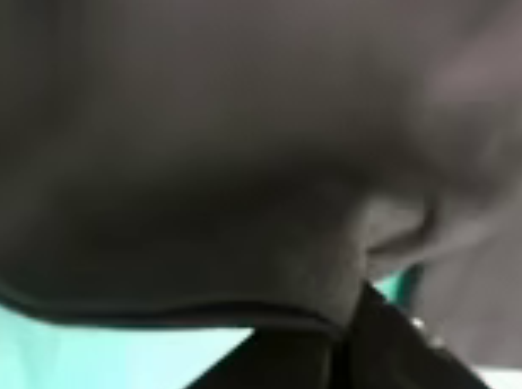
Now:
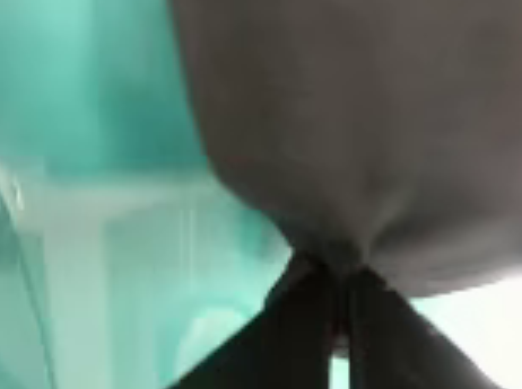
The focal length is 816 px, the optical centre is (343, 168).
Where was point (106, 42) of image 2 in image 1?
out of view
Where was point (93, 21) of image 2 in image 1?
out of view
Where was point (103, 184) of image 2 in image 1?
out of view
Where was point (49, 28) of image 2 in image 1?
out of view
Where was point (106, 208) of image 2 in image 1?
out of view
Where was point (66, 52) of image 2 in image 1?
out of view
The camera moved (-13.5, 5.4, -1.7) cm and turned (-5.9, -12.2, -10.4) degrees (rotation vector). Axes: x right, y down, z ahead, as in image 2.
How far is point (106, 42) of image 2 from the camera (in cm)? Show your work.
Same point in image 1: out of view, so can't triangulate
Estimated depth ≈ 17.7 cm
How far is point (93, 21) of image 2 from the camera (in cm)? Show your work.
Same point in image 1: out of view, so can't triangulate
Estimated depth ≈ 17.4 cm
